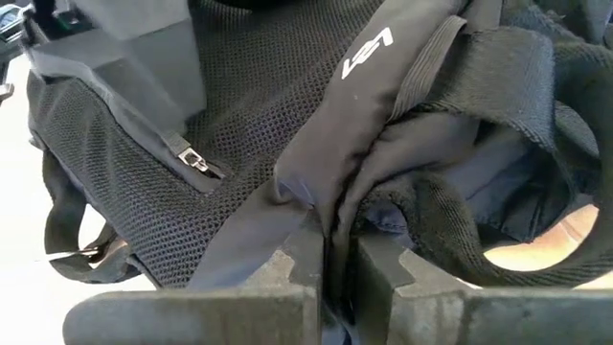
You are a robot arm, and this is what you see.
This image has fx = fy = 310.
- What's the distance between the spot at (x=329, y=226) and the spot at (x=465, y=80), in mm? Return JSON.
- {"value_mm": 59}
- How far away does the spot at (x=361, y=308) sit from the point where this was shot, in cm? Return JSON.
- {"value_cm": 7.7}
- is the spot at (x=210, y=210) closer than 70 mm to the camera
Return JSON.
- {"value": false}
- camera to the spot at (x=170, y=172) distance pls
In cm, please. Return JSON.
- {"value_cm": 15.0}
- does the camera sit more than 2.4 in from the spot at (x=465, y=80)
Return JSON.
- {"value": true}
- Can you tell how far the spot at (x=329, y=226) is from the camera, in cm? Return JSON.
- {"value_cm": 8.6}
